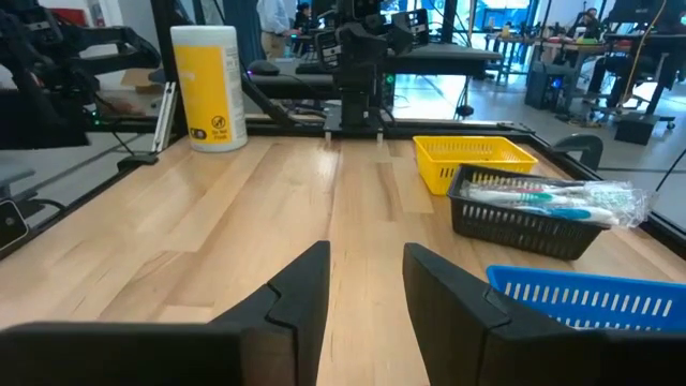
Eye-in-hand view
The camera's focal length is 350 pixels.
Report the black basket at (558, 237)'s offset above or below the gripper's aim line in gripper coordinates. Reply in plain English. The up/down move of the end effector in its own frame that lines it up with the black basket at (558, 237) is 108 millimeters down.
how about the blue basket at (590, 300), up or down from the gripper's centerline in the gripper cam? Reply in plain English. The gripper, to aim squarely at the blue basket at (590, 300), must move in the image down.
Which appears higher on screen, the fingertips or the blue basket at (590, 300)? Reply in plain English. The fingertips are higher in the photo.
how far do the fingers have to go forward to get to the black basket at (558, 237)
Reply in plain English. Ignoring sideways offset, the black basket at (558, 237) is ahead of the fingertips along the gripper's axis by 219 millimeters.
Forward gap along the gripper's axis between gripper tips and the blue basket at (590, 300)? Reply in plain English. Ignoring sideways offset, the blue basket at (590, 300) is ahead of the fingertips along the gripper's axis by 121 millimeters.
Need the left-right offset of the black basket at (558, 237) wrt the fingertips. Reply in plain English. Measured sideways from the fingers, the position of the black basket at (558, 237) is 212 millimeters to the right.
